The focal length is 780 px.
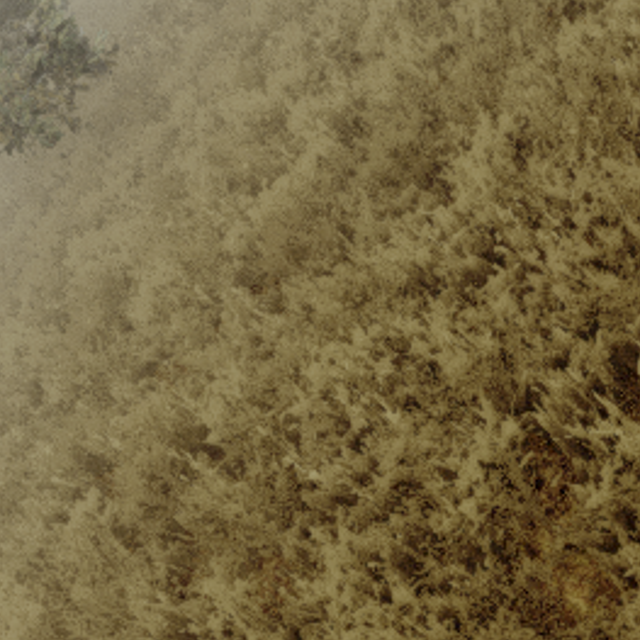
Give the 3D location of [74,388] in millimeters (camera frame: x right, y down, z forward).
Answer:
(-2321, 656, 7073)

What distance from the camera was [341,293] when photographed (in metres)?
4.60

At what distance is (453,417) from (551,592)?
90cm

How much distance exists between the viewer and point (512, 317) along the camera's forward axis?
4.21m

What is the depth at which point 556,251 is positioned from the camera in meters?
4.04

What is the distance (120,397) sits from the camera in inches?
257

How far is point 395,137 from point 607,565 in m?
3.25

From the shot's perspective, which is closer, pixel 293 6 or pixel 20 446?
pixel 20 446

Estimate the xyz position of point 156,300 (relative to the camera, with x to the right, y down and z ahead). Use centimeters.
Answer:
(-147, -15, 680)

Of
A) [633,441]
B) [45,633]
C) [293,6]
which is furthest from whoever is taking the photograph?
[293,6]

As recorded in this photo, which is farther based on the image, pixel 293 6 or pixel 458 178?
pixel 293 6

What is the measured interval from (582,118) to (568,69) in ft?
2.43

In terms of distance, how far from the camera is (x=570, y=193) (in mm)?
4094

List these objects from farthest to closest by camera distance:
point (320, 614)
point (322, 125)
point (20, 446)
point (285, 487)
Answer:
point (20, 446) → point (322, 125) → point (285, 487) → point (320, 614)

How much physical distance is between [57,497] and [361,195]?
3.51 metres

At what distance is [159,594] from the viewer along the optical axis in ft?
14.7

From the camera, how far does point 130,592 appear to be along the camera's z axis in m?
4.71

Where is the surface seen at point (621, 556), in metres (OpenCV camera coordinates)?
(1.17, 0.94, 3.13)

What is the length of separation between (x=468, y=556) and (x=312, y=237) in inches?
106

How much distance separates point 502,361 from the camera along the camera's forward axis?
3877mm

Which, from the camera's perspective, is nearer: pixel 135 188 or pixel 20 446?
pixel 20 446

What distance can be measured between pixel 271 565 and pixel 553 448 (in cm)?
184

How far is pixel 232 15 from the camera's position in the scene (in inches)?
409
